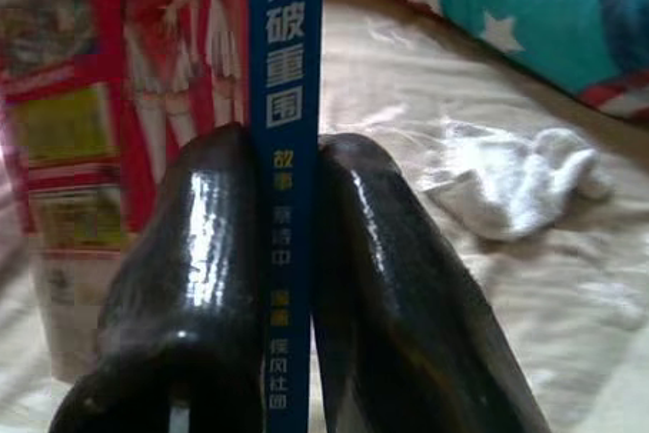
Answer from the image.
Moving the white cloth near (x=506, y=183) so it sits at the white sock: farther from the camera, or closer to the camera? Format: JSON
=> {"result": "closer"}
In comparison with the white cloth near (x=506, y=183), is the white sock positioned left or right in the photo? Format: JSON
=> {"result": "left"}
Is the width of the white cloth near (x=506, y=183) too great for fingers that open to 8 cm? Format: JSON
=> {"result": true}
